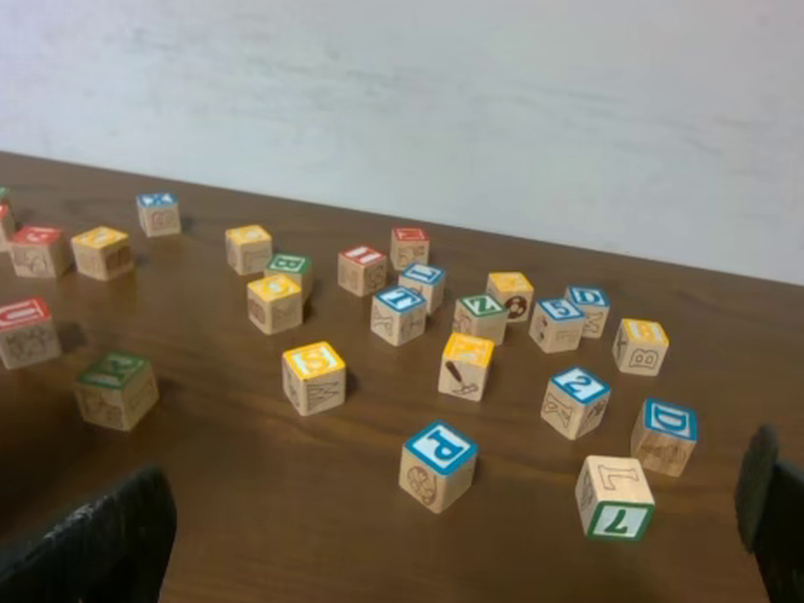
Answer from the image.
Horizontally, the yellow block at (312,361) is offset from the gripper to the left.
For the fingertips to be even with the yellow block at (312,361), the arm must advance 22.9 centimeters.
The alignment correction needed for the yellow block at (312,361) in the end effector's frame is 8.7 centimeters left and 10.1 centimeters down.
